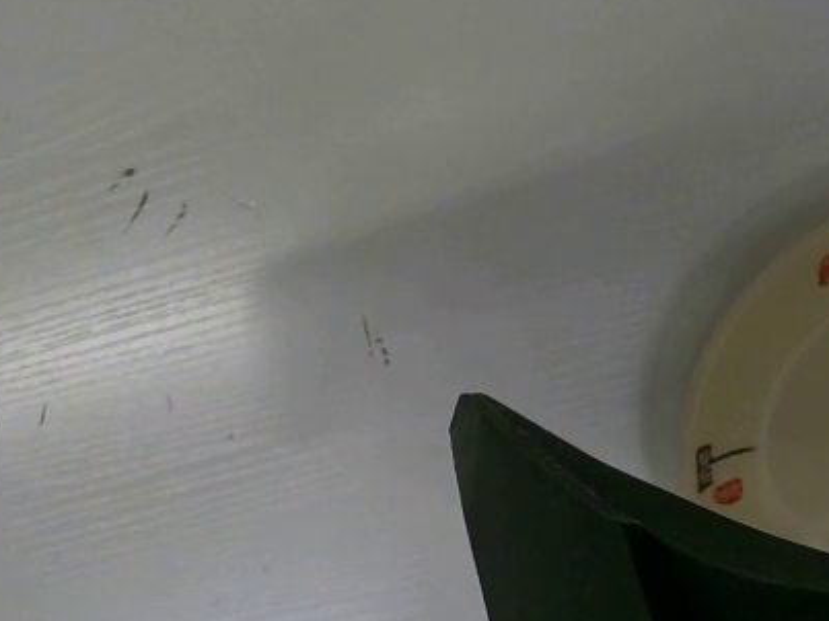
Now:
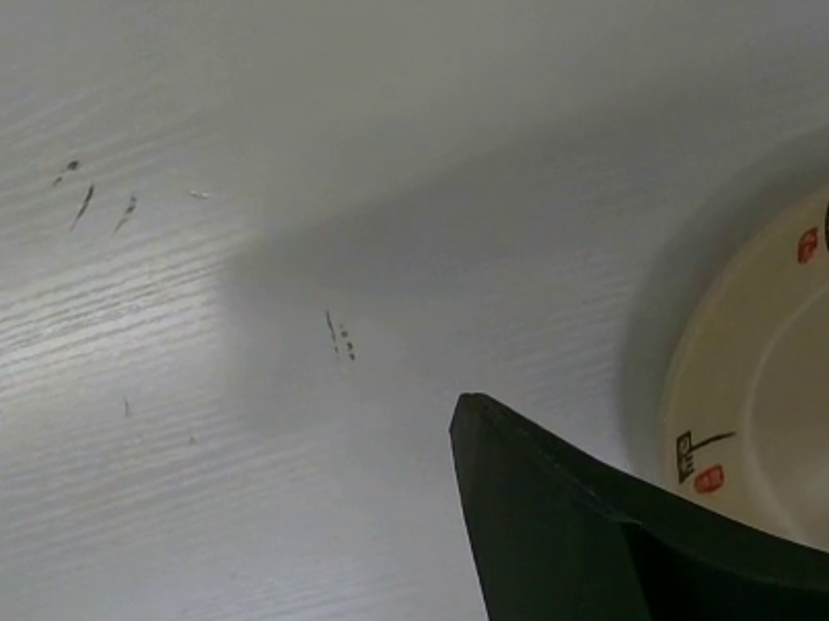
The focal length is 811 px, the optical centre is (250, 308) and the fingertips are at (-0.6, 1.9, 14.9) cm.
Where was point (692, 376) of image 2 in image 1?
[713, 391]
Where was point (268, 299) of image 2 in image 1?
[308, 304]
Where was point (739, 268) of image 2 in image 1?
[761, 288]
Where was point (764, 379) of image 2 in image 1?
[783, 396]
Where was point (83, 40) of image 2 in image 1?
[143, 54]
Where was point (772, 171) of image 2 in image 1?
[795, 198]
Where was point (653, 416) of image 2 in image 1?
[674, 429]
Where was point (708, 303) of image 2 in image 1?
[730, 321]
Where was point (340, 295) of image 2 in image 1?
[377, 303]
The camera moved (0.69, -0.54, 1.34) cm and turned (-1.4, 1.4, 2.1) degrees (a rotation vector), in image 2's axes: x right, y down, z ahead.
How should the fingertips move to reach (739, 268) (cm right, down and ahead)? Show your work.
In image 1: (761, 288)
Lens distortion: small
Without the rotation = (761, 288) rotated by (1.4, -1.4, -2.1) degrees = (733, 250)
Parallax in y = 250 - 268 = -18 px
Pixels from centre = 250 - 308 = -58 px
Depth = (focal length * move down - pixels from centre * move ahead) / parallax = (811 * (-0.54) - (-58) * 1.34) / (-18) = (-437.94 - (-77.72)) / (-18) = -360.22 / (-18) = 20.0 cm
Right of the camera = (x - centre x) * depth / focal length = (739 - 250) * 20.0 / 811 = 12.1 cm
Down from the camera = (y - centre y) * depth / focal length = (268 - 308) * 20.0 / 811 = -1.0 cm
From the fingertips = (right, down, depth) - fingertips = (12.1, -1.0, 20.0) - (-0.6, 1.9, 14.9) = (12.7, -2.9, 5.1) cm
Between the fingers? no
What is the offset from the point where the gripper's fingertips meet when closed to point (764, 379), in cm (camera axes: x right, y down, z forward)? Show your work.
In image 1: (783, 396)
Lens distortion: small
Without the rotation = (783, 396) rotated by (1.4, -1.4, -2.1) degrees = (756, 356)
Parallax in y = 356 - 379 = -23 px
Pixels from centre = 356 - 308 = 48 px
Depth = (focal length * move down - pixels from centre * move ahead) / parallax = (811 * (-0.54) - 48 * 1.34) / (-23) = (-437.94 - 64.32) / (-23) = -502.26 / (-23) = 21.8 cm
Right of the camera ≈ 14.0 cm
Down from the camera ≈ 1.9 cm
From the fingertips = (right, down, depth) - fingertips = (14.0, 1.9, 21.8) - (-0.6, 1.9, 14.9) = (14.6, 0.0, 6.9) cm
Between the fingers? no
